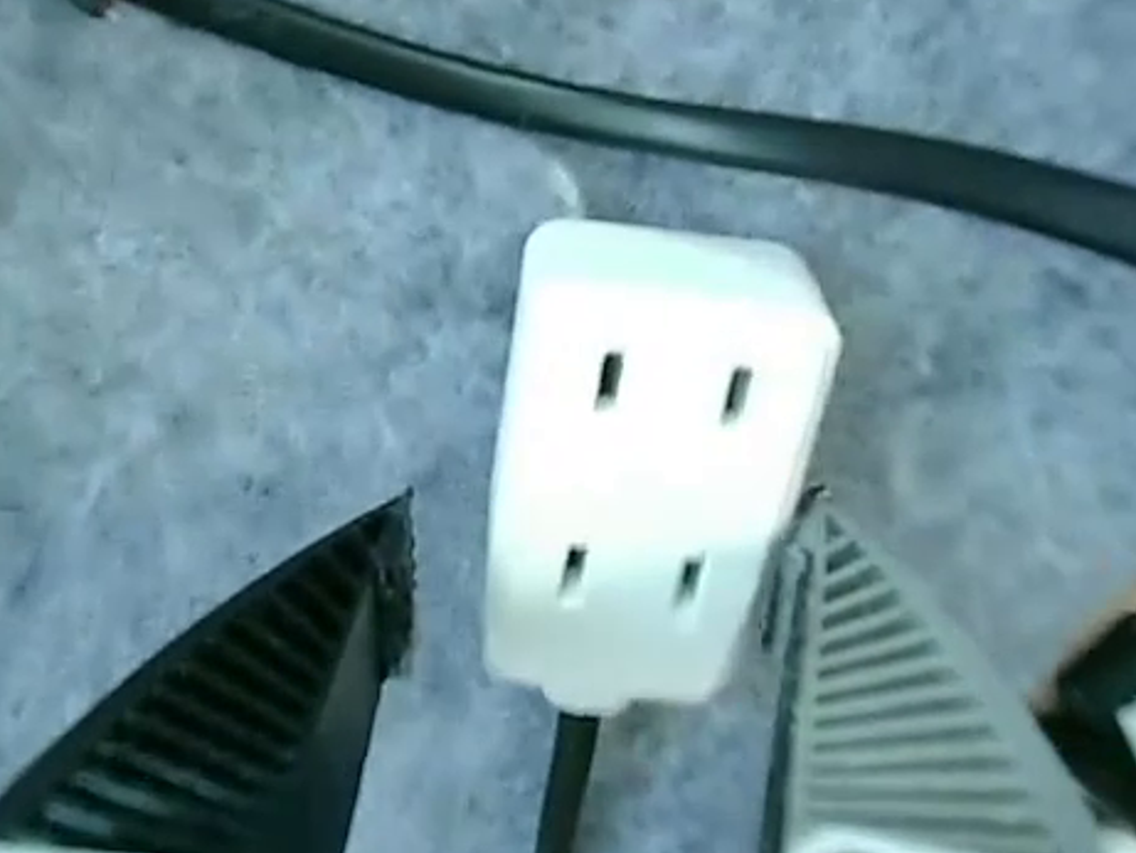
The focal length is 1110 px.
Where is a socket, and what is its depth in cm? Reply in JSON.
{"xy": [651, 442], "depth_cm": 10.9}
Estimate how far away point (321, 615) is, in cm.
11.0
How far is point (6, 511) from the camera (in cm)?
13.9
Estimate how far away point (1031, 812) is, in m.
0.08
